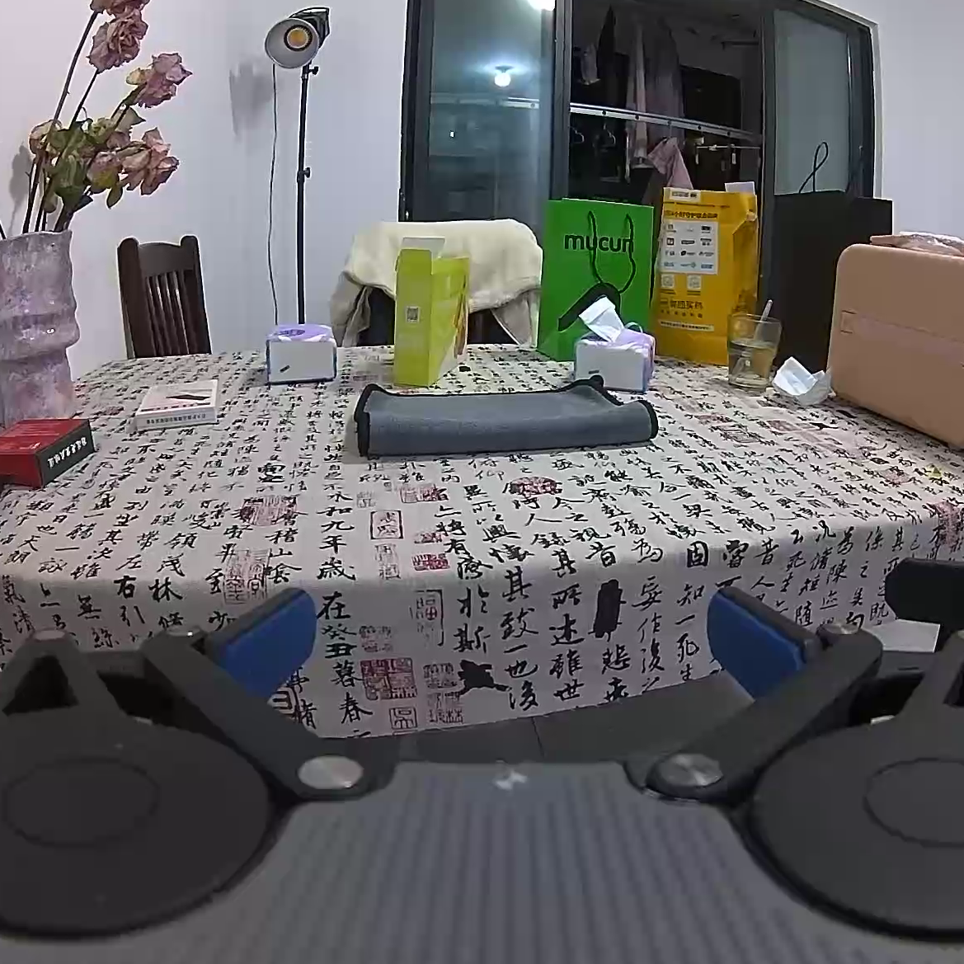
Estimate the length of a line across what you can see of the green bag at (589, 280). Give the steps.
Actual size ≈ 18.7 cm
Opposite edges: (543, 278), (652, 284)
Size in the image = √((652 - 543)² + (284 - 278)²) = 109 px
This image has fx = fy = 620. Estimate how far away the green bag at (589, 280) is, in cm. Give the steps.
Distance from the camera = focal length · actual size / size in the image = 620 · 18.7 / 109 = 106.4 cm
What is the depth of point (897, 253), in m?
0.661
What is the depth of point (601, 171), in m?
3.301
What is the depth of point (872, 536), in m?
0.443
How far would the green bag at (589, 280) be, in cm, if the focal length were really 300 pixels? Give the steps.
Distance from the camera = focal length · actual size / size in the image = 300 · 18.7 / 109 = 51.5 cm
